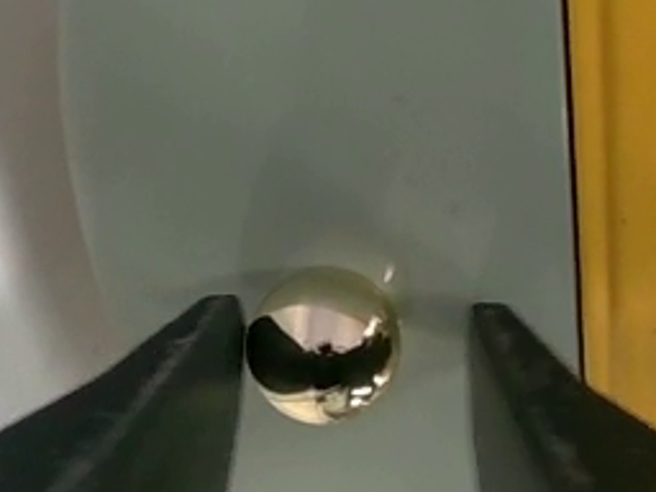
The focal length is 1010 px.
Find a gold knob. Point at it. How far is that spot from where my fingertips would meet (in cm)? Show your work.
Where the fingertips would meet: pixel (354, 320), depth ~ 14.9 cm
Gold knob: pixel (321, 344), depth ~ 14.1 cm
Ahead = object depth - fingertip depth = 14.1 - 14.9 = -0.8 cm
Right of the fingertips ~ -0.4 cm
Down from the fingertips ~ 0.3 cm
Straight-line distance = sqrt(ahead**2 + right**2 + down**2) = sqrt((-0.8)**2 + (-0.4)**2 + 0.3**2) = 0.9 cm
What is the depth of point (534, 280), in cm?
14.6
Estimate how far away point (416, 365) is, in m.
0.157
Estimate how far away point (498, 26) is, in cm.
12.8
